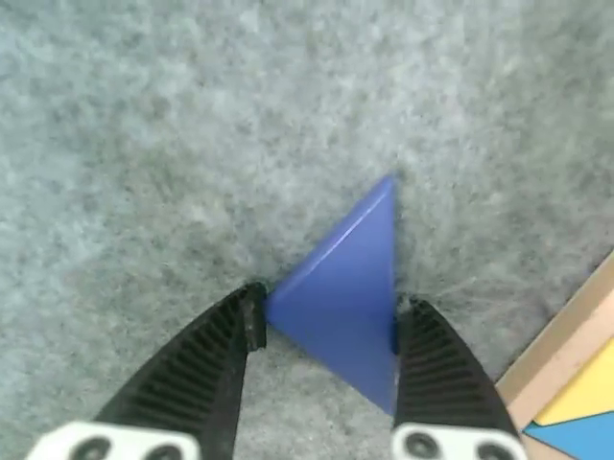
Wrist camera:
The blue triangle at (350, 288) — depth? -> 126 millimeters, roughly.
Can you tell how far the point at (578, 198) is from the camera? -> It's about 126 millimeters away.
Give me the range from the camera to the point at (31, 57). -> That's 111 millimeters.
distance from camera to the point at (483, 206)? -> It's about 128 millimeters away.
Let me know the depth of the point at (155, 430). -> Depth: 76 millimeters.
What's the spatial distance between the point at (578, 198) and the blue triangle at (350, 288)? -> 71 millimeters
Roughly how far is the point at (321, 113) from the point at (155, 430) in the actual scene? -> Close to 85 millimeters.
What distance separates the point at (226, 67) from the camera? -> About 114 millimeters.
